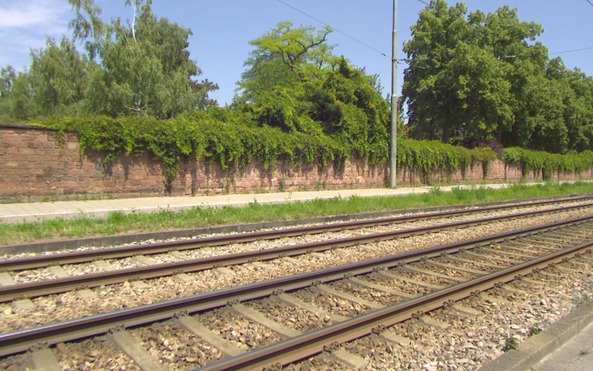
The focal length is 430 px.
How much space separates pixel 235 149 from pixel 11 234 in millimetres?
9742

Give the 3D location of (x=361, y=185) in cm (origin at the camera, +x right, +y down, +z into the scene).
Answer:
(329, 0, 2232)

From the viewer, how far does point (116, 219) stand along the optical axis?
28.5 ft

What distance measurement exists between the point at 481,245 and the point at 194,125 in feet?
33.4

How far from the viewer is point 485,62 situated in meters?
34.9

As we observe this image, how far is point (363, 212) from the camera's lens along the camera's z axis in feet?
40.6

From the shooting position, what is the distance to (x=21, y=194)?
11.8 m

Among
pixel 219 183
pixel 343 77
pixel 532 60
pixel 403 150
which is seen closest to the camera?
pixel 219 183

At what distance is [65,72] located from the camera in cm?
3708

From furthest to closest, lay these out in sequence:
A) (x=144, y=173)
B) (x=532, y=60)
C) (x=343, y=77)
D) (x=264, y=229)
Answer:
(x=532, y=60), (x=343, y=77), (x=144, y=173), (x=264, y=229)

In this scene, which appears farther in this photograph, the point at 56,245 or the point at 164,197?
the point at 164,197

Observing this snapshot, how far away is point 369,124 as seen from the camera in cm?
2229

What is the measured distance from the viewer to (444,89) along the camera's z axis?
122ft

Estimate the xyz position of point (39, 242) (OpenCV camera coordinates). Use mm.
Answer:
(-4210, 899, 6966)

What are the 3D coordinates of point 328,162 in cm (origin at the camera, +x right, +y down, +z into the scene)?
(147, -103, 2034)

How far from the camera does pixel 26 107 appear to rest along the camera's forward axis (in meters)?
52.0

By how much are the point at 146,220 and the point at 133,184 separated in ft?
18.4

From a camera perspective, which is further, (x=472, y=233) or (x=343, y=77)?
(x=343, y=77)

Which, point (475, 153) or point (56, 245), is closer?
point (56, 245)

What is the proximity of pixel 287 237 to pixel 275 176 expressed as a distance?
9.03 meters

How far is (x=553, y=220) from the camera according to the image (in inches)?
520

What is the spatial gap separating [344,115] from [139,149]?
10.1 meters

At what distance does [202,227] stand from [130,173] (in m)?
6.02
